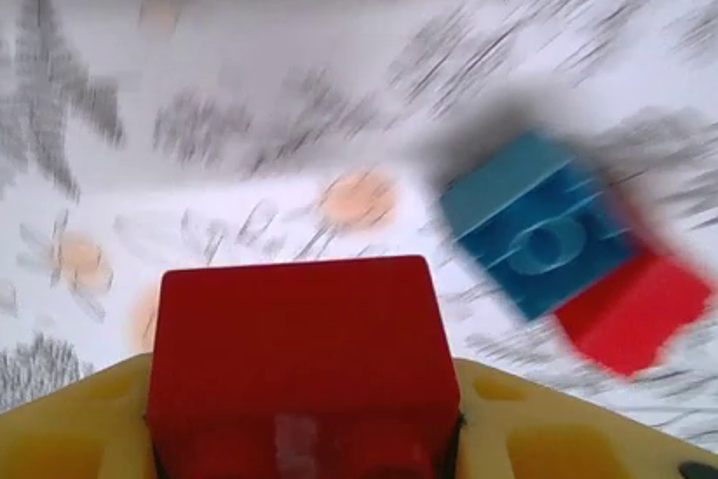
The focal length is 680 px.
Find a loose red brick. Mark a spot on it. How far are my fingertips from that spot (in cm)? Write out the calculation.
Where the fingertips would meet: at (304, 393), depth ~ 9.4 cm
Loose red brick: at (635, 310), depth ~ 14.9 cm
Forward = object depth - fingertip depth = 14.9 - 9.4 = 5.5 cm
Right of the fingertips ~ 7.4 cm
Down from the fingertips ~ 0.2 cm
Total distance = sqrt(forward**2 + right**2 + down**2) = sqrt(5.5**2 + 7.4**2 + 0.2**2) = 9.2 cm
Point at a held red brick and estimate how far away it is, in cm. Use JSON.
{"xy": [304, 371], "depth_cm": 7.3}
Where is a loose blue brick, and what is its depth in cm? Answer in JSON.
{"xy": [534, 223], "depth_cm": 14.7}
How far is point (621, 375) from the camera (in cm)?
15.7
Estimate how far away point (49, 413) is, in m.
0.07
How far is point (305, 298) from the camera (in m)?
0.08
